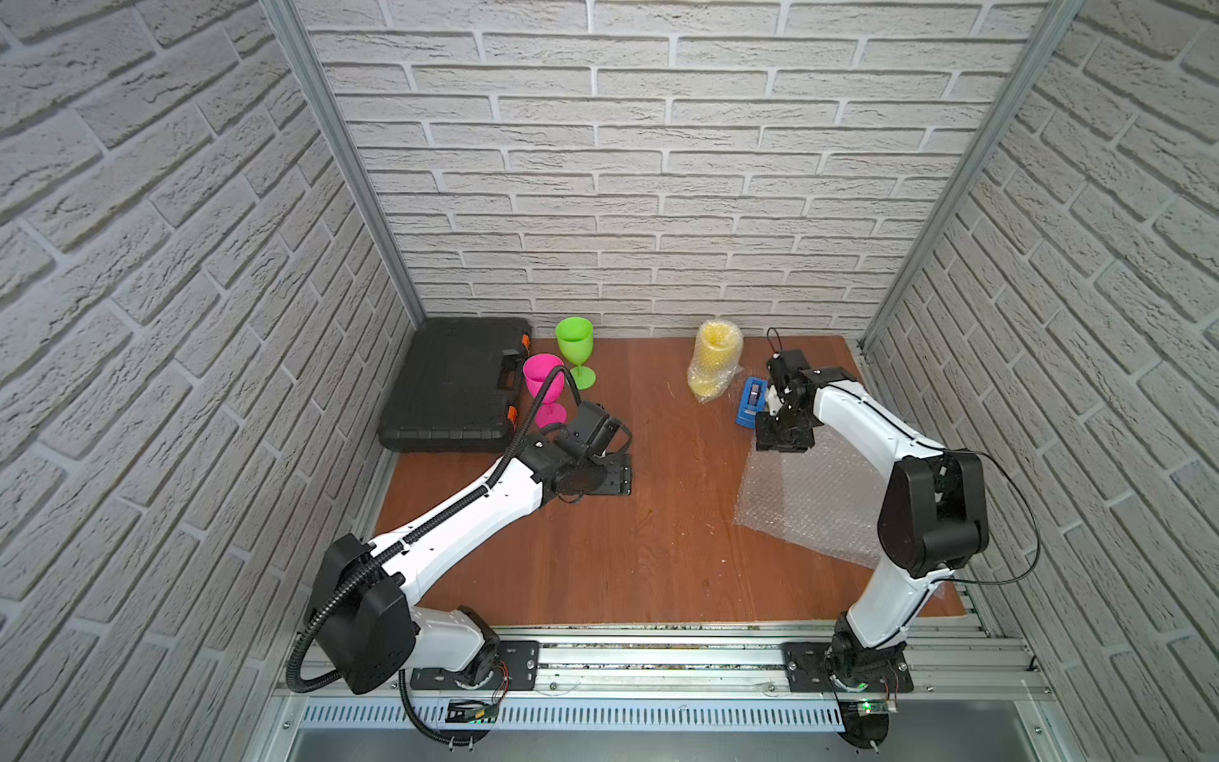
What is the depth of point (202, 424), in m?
0.592
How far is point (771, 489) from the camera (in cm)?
95.1
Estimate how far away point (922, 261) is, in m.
1.027
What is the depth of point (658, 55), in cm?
76.1
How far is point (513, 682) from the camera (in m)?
0.734
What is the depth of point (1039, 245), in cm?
75.1
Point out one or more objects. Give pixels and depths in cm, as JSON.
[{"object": "black plastic tool case", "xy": [457, 385], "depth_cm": 103.9}]
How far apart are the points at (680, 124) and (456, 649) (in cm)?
92.3
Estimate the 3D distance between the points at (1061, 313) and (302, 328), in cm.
121.7
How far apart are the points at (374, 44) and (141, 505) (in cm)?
74.6
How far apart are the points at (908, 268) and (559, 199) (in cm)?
80.5
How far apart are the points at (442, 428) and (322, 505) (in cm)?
24.4
